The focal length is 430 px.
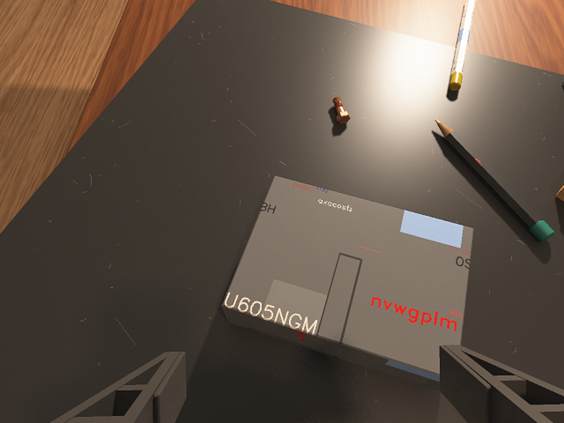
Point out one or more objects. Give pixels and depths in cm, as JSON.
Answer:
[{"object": "box", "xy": [353, 280], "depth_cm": 23.8}, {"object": "bolt", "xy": [340, 111], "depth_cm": 33.5}, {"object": "pencil", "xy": [462, 46], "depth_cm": 37.1}]

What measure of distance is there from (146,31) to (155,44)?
0.021 metres

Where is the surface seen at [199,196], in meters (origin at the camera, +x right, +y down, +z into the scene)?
(-0.058, -0.010, 0.305)

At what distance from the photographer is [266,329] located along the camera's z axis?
0.244m

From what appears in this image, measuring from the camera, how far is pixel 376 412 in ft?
0.768

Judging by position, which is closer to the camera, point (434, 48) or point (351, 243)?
point (351, 243)

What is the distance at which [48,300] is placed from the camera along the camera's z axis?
0.267m

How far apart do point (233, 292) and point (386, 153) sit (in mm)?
163

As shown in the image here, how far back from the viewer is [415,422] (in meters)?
0.232

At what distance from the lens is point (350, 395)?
23.9 cm

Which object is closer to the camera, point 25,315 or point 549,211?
point 25,315

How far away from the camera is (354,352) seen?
0.227 meters

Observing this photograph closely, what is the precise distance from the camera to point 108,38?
4.942ft

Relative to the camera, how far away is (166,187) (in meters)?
0.309

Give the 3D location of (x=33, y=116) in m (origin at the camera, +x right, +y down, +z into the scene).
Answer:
(-0.766, -0.291, 1.323)

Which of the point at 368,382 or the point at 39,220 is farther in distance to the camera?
the point at 39,220

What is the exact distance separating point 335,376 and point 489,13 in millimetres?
367

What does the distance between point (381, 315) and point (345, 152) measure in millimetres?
139
